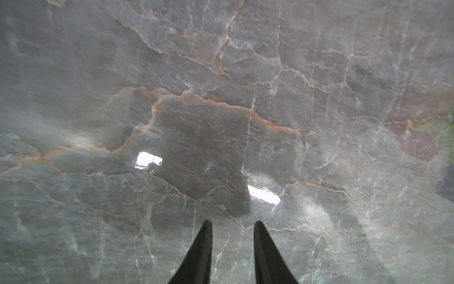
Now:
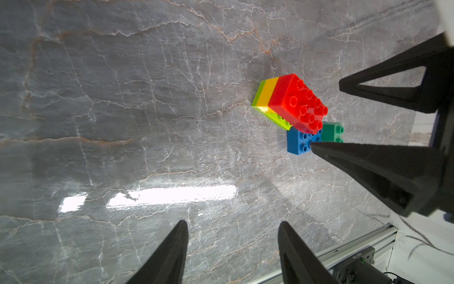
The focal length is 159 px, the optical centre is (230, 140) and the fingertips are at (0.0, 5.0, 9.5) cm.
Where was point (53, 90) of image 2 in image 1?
[250, 41]
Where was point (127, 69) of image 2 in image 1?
[333, 32]
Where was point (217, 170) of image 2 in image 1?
[370, 202]
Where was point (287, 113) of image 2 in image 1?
out of view
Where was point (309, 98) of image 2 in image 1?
out of view
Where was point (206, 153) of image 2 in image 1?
[368, 174]
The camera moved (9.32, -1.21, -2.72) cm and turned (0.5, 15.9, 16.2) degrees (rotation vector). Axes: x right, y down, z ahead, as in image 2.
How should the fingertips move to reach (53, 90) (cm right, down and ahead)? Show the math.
Match in image 1: (250, 41)
Lens distortion: small
With the camera's turn undone = (250, 41) rotated by (-0.5, -15.9, -16.2) degrees = (177, 45)
Disparity in x = 177 − 53 = 124 px
Pixels from centre = 177 − 230 = -53 px
Depth = (focal length × move right − pixels from centre × move ahead) ÷ disparity = (159 × 9.32 − (-53) × (-2.72)) ÷ 124 = (1481.88 − 144.16) ÷ 124 = 1337.72 ÷ 124 = 10.8 cm
Right of the camera ≈ -12.2 cm
Down from the camera ≈ -3.2 cm
Offset = (right, down, depth) − fingertips = (-12.2, -3.2, 10.8) − (0.0, 5.0, 9.5) = (-12.2, -8.2, 1.3) cm
Would closing now pinch that exact spot? no
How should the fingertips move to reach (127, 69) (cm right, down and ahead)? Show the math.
Match in image 1: (333, 32)
Lens distortion: small
With the camera's turn undone = (333, 32) rotated by (-0.5, -15.9, -16.2) degrees = (250, 29)
Disparity in x = 250 − 127 = 123 px
Pixels from centre = 250 − 230 = 20 px
Depth = (focal length × move right − pixels from centre × move ahead) ÷ disparity = (159 × 9.32 − 20 × (-2.72)) ÷ 123 = (1481.88 − (-54.4)) ÷ 123 = 1536.28 ÷ 123 = 12.5 cm
Right of the camera ≈ -8.2 cm
Down from the camera ≈ -5.2 cm
Offset = (right, down, depth) − fingertips = (-8.2, -5.2, 12.5) − (0.0, 5.0, 9.5) = (-8.2, -10.2, 3.0) cm
Would closing now pinch that exact spot? no
